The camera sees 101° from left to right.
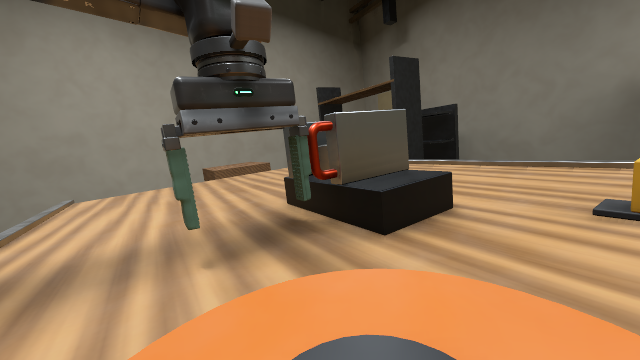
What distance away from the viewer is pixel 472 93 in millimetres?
4563

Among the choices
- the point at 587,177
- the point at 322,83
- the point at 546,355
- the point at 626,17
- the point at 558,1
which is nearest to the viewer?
the point at 546,355

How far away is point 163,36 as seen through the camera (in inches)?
169.94

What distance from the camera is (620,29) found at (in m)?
3.088

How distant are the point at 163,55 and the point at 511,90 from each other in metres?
5.553

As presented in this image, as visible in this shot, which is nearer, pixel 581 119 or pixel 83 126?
pixel 581 119

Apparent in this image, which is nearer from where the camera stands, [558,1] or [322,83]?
[558,1]

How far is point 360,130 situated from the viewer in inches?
13.49

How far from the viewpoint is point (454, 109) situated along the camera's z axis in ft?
13.044

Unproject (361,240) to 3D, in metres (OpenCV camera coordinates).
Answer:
(0.044, 0.064, 0.280)

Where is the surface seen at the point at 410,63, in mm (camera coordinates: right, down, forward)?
(1163, -1497, 3407)

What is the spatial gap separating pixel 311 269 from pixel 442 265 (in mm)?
107

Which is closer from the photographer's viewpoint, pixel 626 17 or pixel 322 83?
pixel 626 17

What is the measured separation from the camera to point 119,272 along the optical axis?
10.54 inches

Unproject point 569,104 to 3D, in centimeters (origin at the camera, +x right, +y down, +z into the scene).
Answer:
(335.3, -101.5, 356.4)

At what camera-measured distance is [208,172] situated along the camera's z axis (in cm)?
315.7

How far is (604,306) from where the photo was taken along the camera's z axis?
0.489 ft

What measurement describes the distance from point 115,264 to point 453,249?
1.143ft

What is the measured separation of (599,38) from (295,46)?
15.444ft

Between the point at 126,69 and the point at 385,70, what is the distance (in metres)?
4.941

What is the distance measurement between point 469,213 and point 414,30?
602.3 centimetres

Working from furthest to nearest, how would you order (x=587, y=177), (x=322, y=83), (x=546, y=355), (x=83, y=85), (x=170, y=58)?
(x=322, y=83), (x=170, y=58), (x=83, y=85), (x=587, y=177), (x=546, y=355)

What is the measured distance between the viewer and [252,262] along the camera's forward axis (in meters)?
0.256
